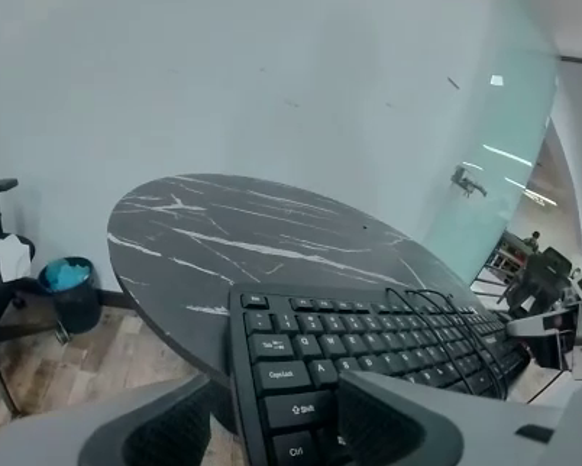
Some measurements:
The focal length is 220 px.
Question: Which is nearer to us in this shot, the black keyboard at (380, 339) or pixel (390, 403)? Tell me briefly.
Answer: Pixel (390, 403) is nearer the lens.

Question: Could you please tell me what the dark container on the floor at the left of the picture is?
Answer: A waste bin with a blue liner

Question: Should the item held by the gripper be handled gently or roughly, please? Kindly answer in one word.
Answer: Gently

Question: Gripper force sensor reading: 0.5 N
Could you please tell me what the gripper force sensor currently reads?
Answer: It reads 0.5 N

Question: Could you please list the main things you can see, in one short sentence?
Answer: I can see a black keyboard with a cable, a dark marbled table, a bin, chairs and a glass panel.

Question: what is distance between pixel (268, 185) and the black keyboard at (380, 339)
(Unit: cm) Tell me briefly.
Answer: Close to 64.5 centimeters.

